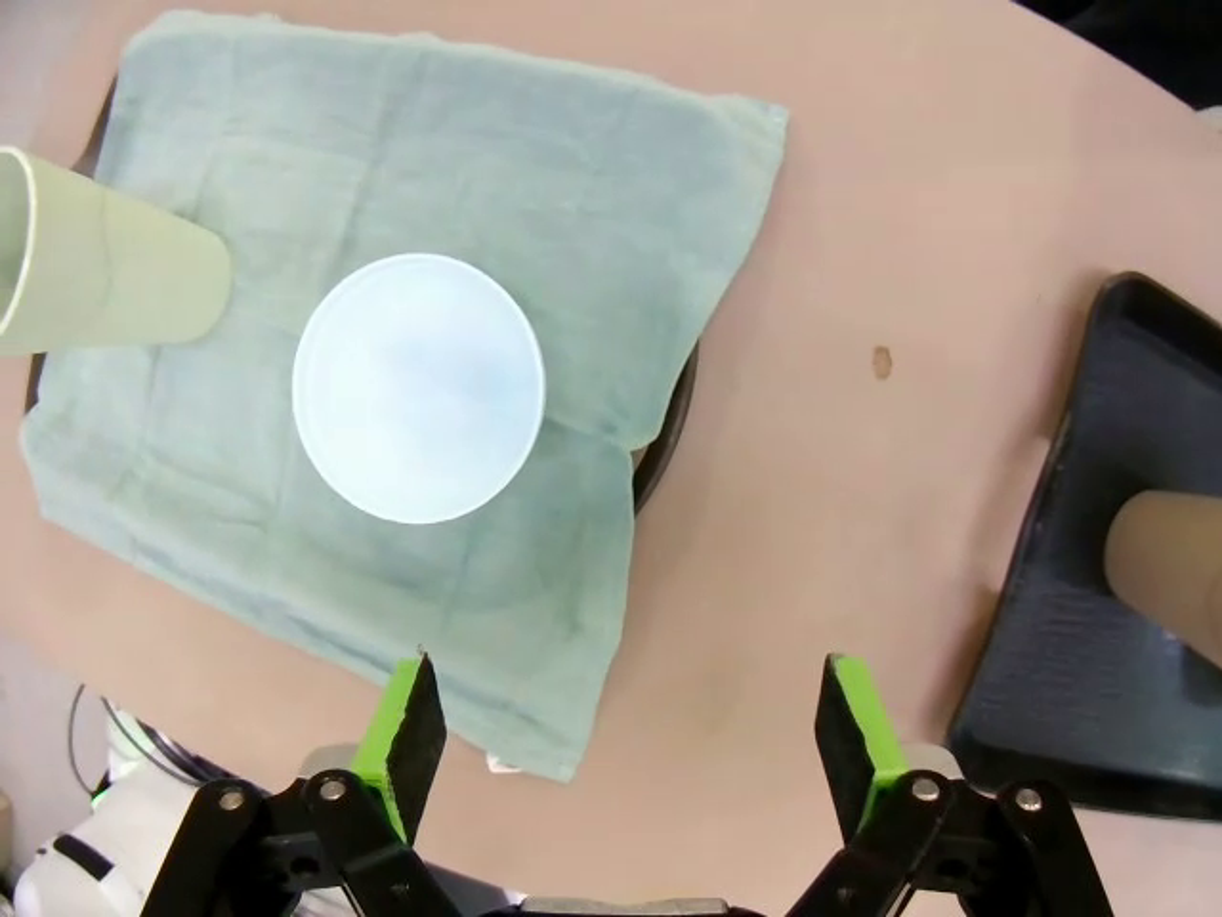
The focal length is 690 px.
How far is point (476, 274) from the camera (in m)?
0.274
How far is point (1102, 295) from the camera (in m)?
0.281
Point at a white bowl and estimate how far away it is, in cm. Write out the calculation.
Location: (417, 367)
Endpoints: (419, 255), (419, 522)
Size in the image = 522 − 255 = 267 px
Actual size ≈ 11.4 cm
Distance from the camera = focal length × actual size ÷ size in the image = 690 × 11.4 ÷ 267 = 29.5 cm
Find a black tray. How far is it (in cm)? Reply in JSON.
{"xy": [1083, 698], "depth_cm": 33.0}
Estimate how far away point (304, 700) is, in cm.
36.8
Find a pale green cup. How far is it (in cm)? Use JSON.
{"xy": [104, 268], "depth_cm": 22.6}
